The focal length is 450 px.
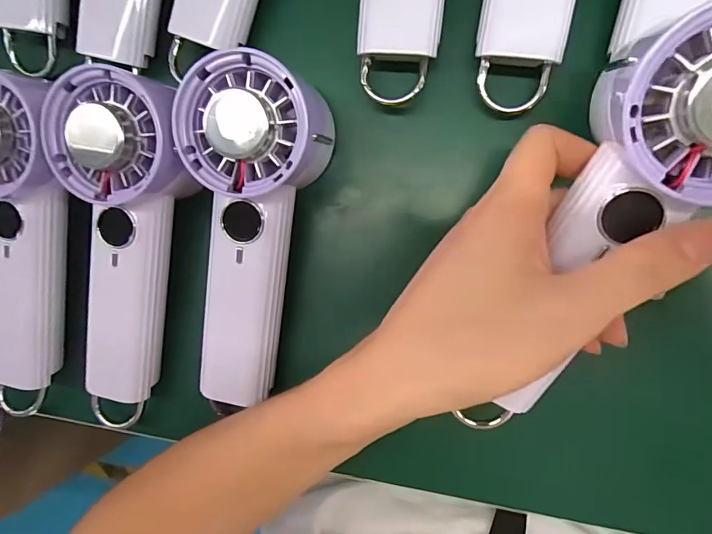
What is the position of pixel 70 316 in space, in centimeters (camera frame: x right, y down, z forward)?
(-17.5, 3.0, 27.2)

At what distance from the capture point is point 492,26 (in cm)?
21.8

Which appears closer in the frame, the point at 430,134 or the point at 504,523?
the point at 430,134

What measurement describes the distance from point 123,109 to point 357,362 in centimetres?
15.6

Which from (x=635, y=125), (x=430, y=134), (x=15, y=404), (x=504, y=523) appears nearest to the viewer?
(x=635, y=125)

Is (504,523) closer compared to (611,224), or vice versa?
(611,224)

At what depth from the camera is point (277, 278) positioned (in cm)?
23.3

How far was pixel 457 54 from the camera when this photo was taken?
25.0cm

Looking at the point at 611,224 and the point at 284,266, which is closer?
the point at 611,224

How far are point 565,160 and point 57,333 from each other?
0.29 meters

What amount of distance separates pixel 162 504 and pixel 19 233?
0.521ft

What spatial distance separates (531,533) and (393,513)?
0.10 meters

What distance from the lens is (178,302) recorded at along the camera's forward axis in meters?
0.27

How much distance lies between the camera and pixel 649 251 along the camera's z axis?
0.15m

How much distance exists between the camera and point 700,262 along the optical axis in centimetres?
15.6

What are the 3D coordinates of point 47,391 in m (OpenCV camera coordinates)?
(-0.186, 0.075, 0.267)

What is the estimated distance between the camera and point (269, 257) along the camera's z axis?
0.22 metres

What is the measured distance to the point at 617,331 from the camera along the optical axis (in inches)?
7.82

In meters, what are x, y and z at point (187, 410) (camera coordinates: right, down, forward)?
(-0.116, 0.098, 0.309)

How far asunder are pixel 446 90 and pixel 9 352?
0.979ft

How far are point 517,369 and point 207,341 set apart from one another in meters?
0.16

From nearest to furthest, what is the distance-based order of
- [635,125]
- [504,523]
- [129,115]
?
[635,125] < [129,115] < [504,523]

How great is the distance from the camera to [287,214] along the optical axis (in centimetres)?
22.8
